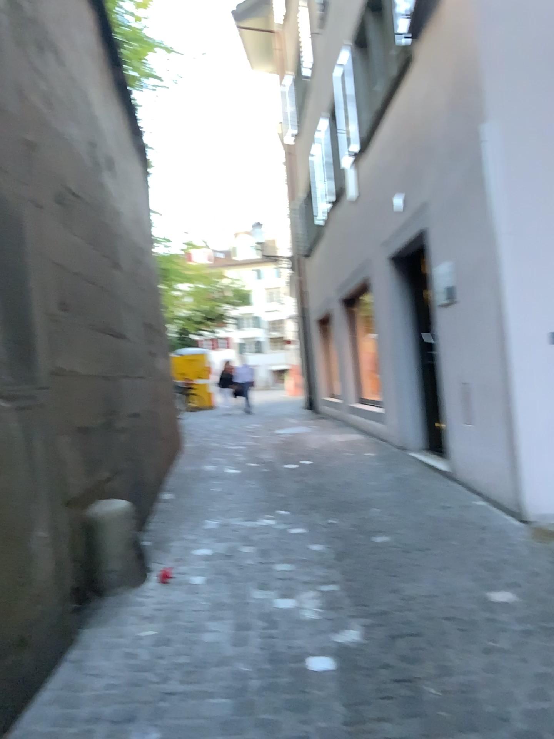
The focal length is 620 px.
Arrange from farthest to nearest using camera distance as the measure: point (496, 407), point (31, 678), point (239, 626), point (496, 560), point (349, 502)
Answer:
point (349, 502) > point (496, 407) > point (496, 560) > point (239, 626) > point (31, 678)

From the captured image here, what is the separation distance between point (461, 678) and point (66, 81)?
3559 mm

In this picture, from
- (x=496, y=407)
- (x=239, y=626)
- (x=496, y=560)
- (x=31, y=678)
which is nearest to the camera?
(x=31, y=678)

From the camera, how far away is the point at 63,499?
2.55m

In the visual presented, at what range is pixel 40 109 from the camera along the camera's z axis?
3.07m

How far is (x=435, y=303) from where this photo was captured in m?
4.17

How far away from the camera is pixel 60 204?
3148 mm

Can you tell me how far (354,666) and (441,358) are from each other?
2.33m

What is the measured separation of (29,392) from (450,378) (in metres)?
2.74

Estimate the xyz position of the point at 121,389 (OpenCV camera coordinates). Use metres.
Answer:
(-0.96, 0.18, 3.84)

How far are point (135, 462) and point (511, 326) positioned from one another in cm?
260

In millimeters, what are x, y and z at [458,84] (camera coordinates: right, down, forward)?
(1184, -1795, 3982)

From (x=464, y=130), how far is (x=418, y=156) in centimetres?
45

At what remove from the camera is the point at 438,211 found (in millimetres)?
4199

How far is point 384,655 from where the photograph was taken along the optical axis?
2.40 metres

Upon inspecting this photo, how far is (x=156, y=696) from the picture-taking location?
2.22 metres

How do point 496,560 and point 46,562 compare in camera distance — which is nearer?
point 46,562

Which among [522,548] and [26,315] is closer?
[26,315]

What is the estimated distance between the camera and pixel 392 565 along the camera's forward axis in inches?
131

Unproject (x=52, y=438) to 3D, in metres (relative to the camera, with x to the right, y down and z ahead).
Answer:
(-0.90, 0.31, 2.49)

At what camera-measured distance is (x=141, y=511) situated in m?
4.15

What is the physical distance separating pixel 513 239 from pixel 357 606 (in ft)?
7.84
